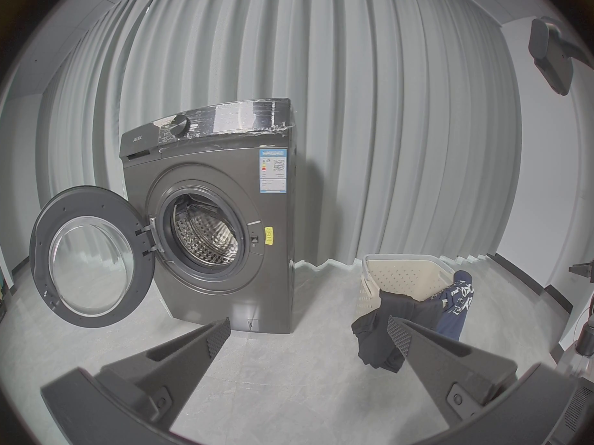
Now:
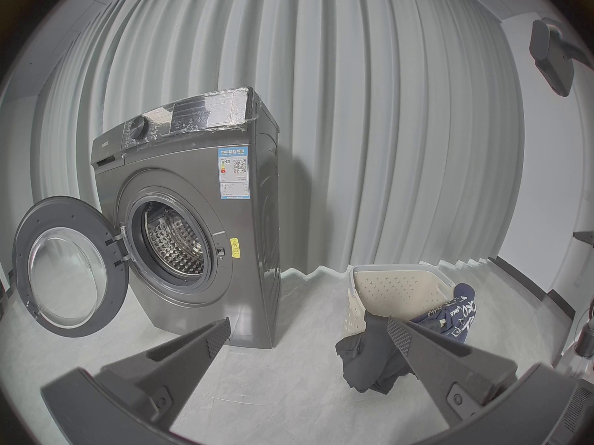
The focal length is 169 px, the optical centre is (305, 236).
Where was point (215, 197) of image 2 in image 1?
[254, 191]
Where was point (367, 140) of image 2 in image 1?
[373, 143]
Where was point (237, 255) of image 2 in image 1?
[270, 242]
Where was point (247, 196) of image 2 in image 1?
[283, 191]
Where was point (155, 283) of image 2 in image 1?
[181, 272]
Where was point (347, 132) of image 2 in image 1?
[356, 136]
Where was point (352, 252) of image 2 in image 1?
[359, 246]
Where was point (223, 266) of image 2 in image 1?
[255, 253]
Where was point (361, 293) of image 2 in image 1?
[373, 278]
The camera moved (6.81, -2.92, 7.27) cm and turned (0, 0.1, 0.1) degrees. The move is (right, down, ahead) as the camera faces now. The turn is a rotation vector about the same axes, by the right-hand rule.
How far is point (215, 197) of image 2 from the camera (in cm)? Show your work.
Same point in image 1: (254, 191)
Lens distortion: too large to triangulate
Estimated depth: about 34.2 cm
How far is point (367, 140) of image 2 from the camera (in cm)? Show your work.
Same point in image 1: (373, 143)
Lens distortion: too large to triangulate
Estimated depth: about 81.9 cm
